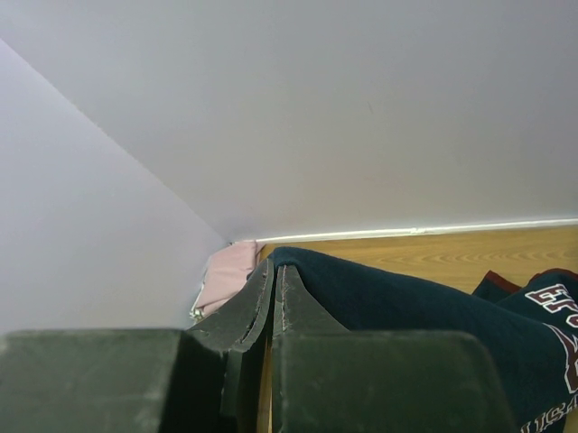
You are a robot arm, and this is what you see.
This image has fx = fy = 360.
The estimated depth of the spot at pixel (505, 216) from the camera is 68.0 cm.
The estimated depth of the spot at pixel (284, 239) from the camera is 99.7 cm.
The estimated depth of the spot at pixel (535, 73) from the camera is 45.0 cm.
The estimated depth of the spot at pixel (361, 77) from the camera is 52.7 cm.
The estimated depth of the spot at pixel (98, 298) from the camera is 82.6 cm.
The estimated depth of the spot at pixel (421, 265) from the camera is 73.6 cm.
